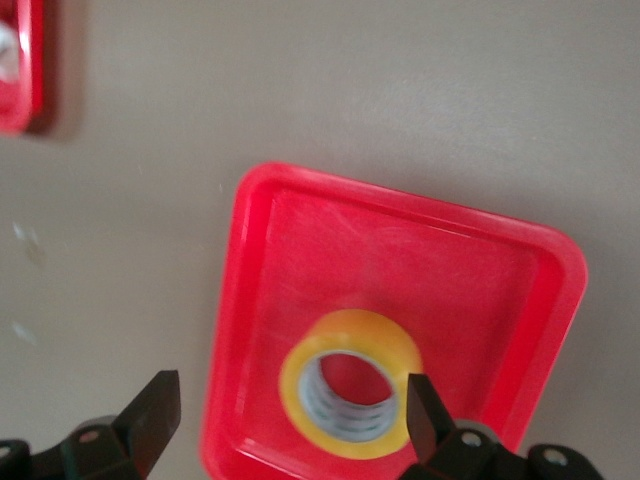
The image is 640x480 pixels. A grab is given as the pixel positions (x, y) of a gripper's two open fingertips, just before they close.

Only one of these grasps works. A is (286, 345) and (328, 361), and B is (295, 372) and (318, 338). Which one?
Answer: A

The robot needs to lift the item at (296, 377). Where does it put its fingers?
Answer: [[285, 345], [328, 366]]

